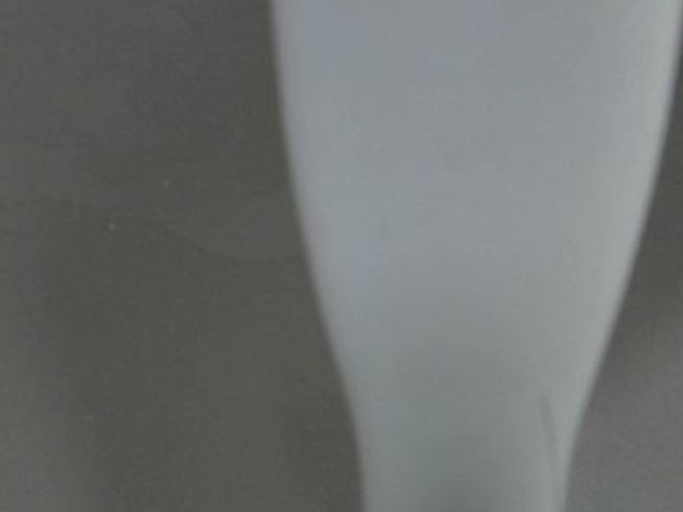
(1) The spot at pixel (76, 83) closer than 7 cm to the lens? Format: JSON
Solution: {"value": false}
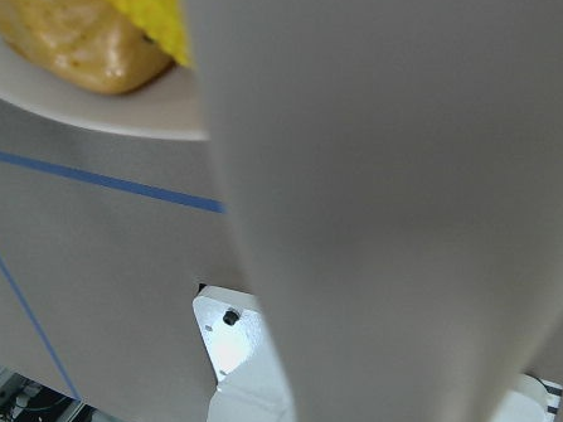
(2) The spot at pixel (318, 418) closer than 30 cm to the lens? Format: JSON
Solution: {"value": true}
